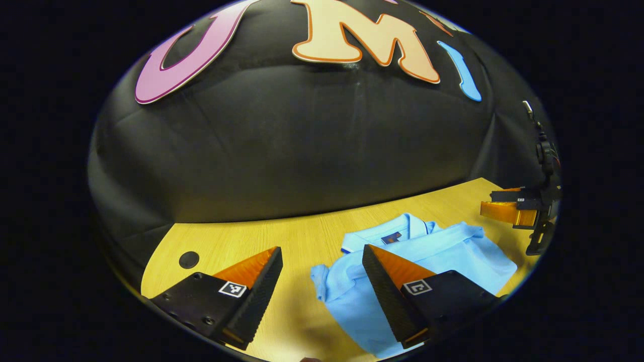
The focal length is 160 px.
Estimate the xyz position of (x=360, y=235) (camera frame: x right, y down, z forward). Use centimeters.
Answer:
(6.7, 9.9, 26.0)

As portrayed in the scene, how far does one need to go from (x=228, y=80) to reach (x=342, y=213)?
14.32 inches

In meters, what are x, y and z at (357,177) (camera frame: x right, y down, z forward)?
(0.071, -0.017, 0.308)

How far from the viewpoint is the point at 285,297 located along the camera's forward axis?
0.165 m

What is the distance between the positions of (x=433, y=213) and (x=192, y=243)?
551mm

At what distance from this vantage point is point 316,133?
0.822ft

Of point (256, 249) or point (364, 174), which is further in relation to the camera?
point (364, 174)

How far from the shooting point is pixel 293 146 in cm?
25.4

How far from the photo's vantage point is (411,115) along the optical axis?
0.856ft

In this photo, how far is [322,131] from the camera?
0.822 feet

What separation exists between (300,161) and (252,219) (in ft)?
0.588

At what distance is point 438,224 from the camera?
0.901 ft

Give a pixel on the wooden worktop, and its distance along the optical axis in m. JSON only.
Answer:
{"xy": [282, 237], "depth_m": 0.280}

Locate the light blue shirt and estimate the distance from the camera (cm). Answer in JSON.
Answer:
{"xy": [432, 257], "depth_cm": 18.1}

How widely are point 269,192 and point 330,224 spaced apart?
138 mm

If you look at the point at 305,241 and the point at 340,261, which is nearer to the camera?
the point at 340,261

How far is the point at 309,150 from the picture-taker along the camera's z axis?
263 mm

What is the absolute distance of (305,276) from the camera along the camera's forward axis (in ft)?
0.655
